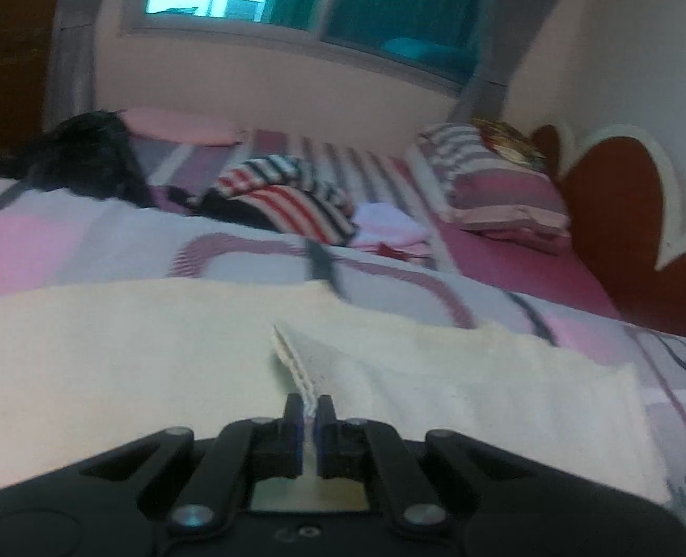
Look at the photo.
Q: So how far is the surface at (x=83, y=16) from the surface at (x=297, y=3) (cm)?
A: 96.9cm.
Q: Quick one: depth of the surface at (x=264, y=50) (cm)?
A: 151.5cm.
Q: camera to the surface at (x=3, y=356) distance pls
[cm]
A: 15.8cm.
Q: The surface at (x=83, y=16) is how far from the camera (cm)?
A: 113.3cm.
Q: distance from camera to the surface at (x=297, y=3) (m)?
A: 1.487m.
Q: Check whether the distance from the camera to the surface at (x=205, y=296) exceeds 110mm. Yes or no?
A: Yes.
